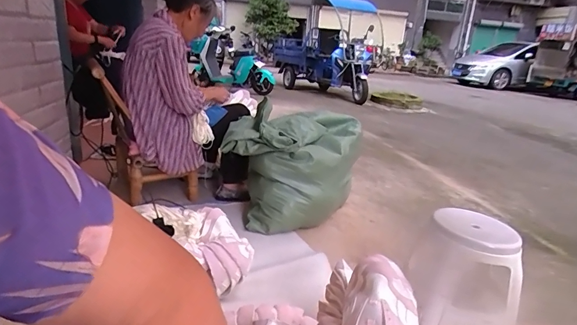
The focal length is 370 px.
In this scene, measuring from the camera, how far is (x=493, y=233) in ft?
3.498

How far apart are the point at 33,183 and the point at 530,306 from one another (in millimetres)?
1525

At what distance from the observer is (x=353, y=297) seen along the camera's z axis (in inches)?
31.65

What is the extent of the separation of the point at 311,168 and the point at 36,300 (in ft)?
4.271

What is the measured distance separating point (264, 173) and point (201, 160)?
30.9 centimetres

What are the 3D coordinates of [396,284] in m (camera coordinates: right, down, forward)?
(0.227, 0.255, 0.774)

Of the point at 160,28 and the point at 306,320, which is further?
the point at 160,28

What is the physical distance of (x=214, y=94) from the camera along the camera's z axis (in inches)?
66.51

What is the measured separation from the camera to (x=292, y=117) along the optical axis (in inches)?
62.29

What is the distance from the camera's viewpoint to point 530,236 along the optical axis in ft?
5.723

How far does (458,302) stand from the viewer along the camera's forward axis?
3.523 feet

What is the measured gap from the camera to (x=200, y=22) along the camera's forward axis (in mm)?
1493

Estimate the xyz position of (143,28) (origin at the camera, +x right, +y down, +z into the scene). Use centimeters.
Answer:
(-53.4, -49.3, 136.5)

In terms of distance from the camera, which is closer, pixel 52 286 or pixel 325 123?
pixel 52 286

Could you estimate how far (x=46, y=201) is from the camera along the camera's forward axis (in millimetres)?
176

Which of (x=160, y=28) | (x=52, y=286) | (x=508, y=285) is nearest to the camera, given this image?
(x=52, y=286)

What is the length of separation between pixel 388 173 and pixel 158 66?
178.7cm

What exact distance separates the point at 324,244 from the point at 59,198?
1.460 m

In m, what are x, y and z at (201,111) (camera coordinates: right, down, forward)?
(-0.359, -0.210, 1.527)

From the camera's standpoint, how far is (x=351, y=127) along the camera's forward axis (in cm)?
176.5

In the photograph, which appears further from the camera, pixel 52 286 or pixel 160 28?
pixel 160 28

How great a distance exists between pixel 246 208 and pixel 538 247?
1332 mm

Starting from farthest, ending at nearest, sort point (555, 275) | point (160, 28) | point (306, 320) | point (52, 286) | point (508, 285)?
1. point (555, 275)
2. point (160, 28)
3. point (508, 285)
4. point (306, 320)
5. point (52, 286)
